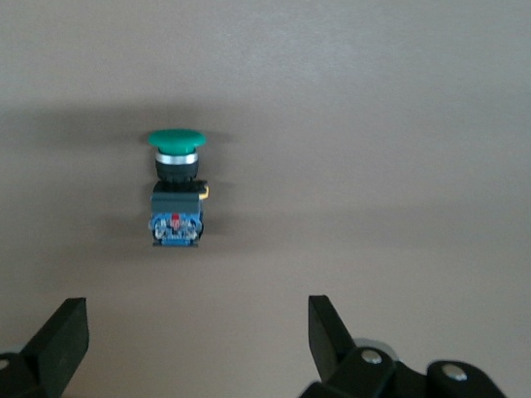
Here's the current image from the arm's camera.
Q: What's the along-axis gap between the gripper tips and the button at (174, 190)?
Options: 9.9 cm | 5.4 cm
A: 9.9 cm
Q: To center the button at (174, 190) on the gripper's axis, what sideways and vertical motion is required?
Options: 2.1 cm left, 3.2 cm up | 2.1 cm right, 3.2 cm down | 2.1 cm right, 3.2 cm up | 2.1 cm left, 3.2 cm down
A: 2.1 cm left, 3.2 cm up
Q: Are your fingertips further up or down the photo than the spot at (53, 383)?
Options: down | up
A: up
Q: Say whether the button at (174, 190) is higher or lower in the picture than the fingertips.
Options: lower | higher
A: higher
